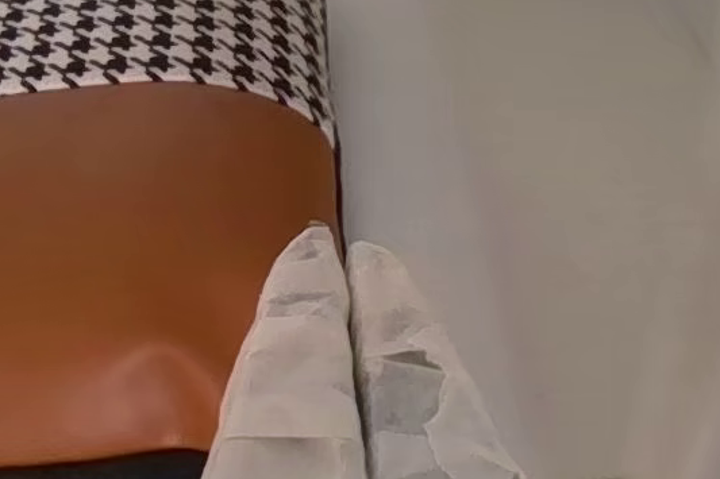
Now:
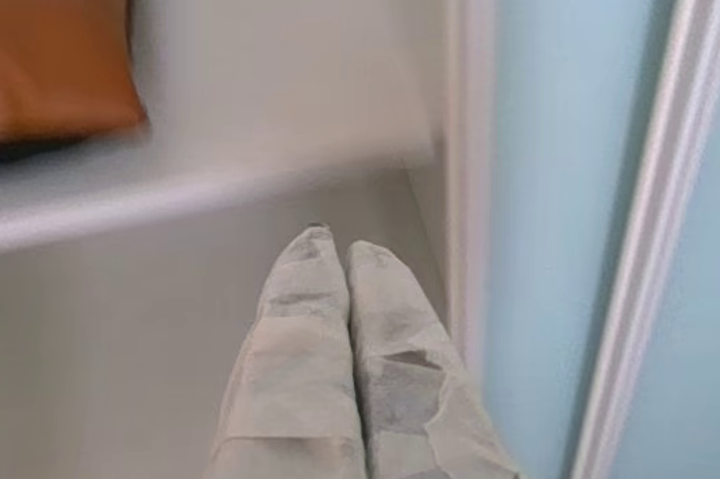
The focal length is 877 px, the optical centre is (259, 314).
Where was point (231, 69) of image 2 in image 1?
[461, 291]
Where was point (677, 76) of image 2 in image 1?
out of view
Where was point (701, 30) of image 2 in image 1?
out of view
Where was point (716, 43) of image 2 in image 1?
out of view
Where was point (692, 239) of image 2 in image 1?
out of view
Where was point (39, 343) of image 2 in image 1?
out of view
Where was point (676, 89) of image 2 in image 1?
out of view
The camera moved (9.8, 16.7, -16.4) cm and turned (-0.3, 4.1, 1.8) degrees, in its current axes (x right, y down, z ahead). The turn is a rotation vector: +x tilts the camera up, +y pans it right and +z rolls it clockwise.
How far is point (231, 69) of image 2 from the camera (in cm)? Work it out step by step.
Same point in image 1: (461, 291)
Lens distortion: small
With the camera's turn undone = (461, 291) rotated by (0.3, -4.1, -1.8) degrees = (395, 281)
Disparity in y = 281 - 69 = 212 px
Pixels from centre = 281 - 314 = -33 px
Depth = (focal length × move down - pixels from centre × move ahead) / disparity = (877 × 16.7 - (-33) × (-16.4)) / 212 = (14645.9 - 541.2) / 212 = 14104.7 / 212 = 66.5 cm
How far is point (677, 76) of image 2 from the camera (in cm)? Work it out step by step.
Same point in image 1: out of view, so can't triangulate
Estimated depth ≈ 47.1 cm
